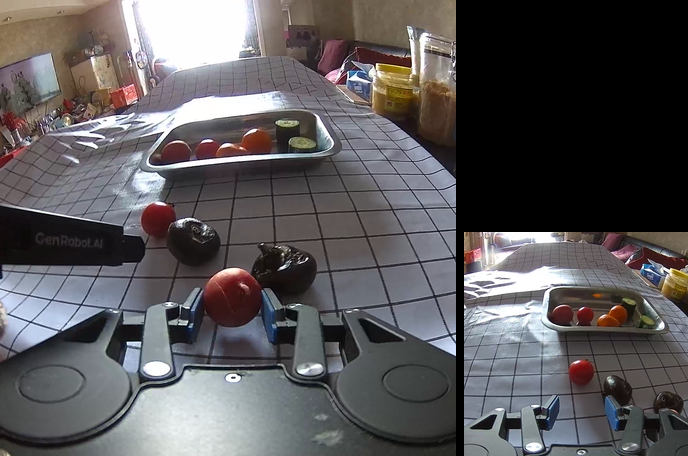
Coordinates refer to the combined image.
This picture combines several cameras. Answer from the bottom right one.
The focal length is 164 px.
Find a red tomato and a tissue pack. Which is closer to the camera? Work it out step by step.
Red tomato: pixel (581, 371), depth ≈ 20.5 cm
Tissue pack: pixel (651, 275), depth ≈ 56.2 cm
Depths: 20.5 < 56.2
Answer: red tomato
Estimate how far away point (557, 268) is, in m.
0.534
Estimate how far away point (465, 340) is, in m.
0.258
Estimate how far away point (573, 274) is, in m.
0.494
